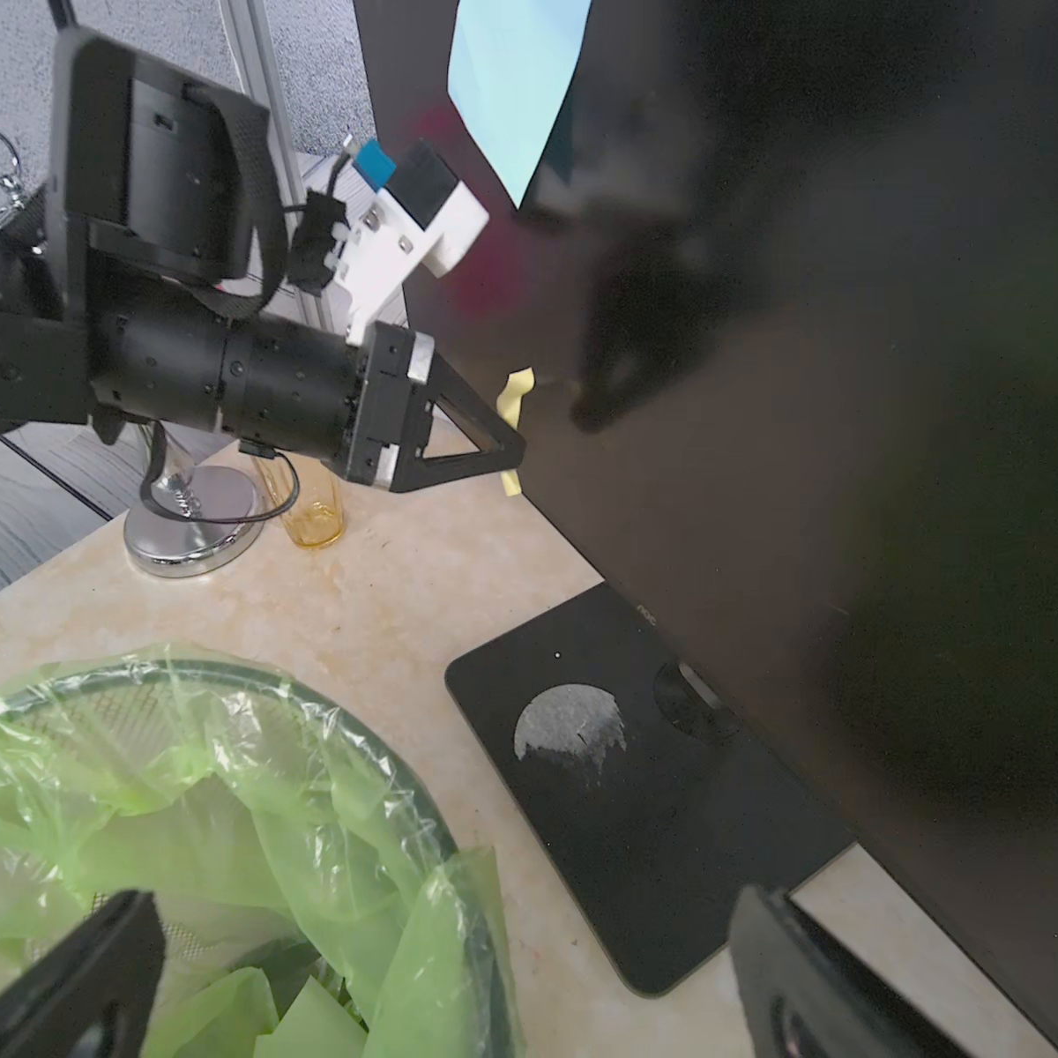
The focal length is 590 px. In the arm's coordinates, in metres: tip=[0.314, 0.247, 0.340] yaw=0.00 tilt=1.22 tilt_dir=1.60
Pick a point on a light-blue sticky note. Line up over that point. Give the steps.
Light-blue sticky note: pixel (517, 38)
Going straight down, the gripper lands at: (474, 976)
Error right in the image ≈ 0.025 m
Error up in the image ≈ 0.246 m
Image right, in the arm's axes = (cos(yaw), sin(yaw)) = (cos(0.00), sin(0.00)) = (1.000, 0.000)
Image up, in the arm's axes = (-sin(yaw), cos(yaw)) = (0.000, 1.000)
Move = error right × image right + error up × image up = 0.025 × (1.000, 0.000) + 0.246 × (0.000, 1.000) = (0.025, 0.246) m
Target = tip + move = (0.314, 0.247) + (0.025, 0.246) = (0.339, 0.493) m
Length of the move = √(0.025² + 0.246²) = 0.247 m
Already lined up (within 0.02 m)? 0.247 ≥ 0.02, so no
